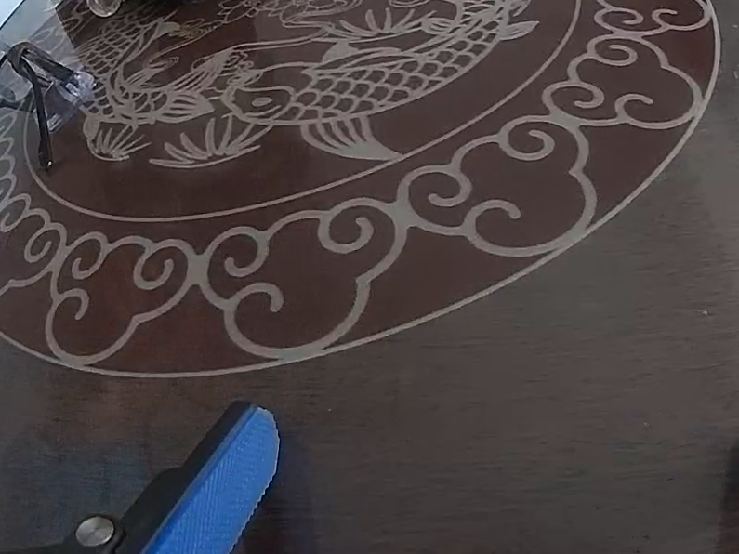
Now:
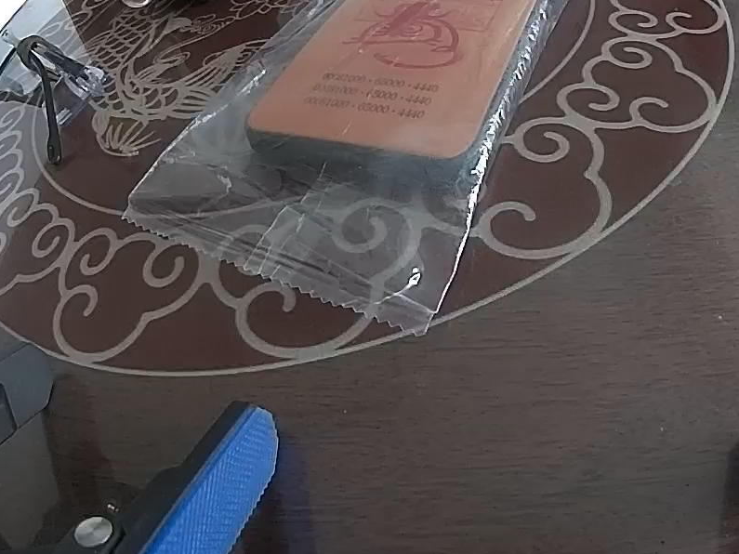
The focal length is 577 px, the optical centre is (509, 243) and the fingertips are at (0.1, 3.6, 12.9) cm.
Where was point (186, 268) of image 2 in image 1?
[175, 270]
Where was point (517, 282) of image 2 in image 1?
[502, 279]
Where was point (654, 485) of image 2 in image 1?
[637, 480]
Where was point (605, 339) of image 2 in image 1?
[588, 335]
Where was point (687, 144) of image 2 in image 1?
[672, 140]
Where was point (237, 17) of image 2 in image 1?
[225, 20]
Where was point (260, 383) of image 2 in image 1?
[248, 383]
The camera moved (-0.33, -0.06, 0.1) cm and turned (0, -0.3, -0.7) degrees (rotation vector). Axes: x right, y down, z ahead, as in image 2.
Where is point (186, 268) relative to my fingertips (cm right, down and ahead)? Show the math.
Same point in image 1: (175, 270)
Lens distortion: too large to triangulate
Depth by eye ≈ 14.1 cm
Right of the camera ≈ -8.9 cm
Down from the camera ≈ 0.7 cm
From the fingertips = (right, down, depth) − fingertips = (-8.9, 0.7, 14.1) − (0.1, 3.6, 12.9) = (-9.0, -2.9, 1.2) cm
Would the fingertips close on that exact spot? no
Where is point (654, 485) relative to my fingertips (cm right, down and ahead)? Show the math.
Same point in image 1: (637, 480)
Lens distortion: too large to triangulate
Depth by eye ≈ 11.0 cm
Right of the camera ≈ 3.0 cm
Down from the camera ≈ 5.1 cm
From the fingertips = (right, down, depth) − fingertips = (3.0, 5.1, 11.0) − (0.1, 3.6, 12.9) = (2.9, 1.5, -1.9) cm
Would the fingertips close on that exact spot? maybe
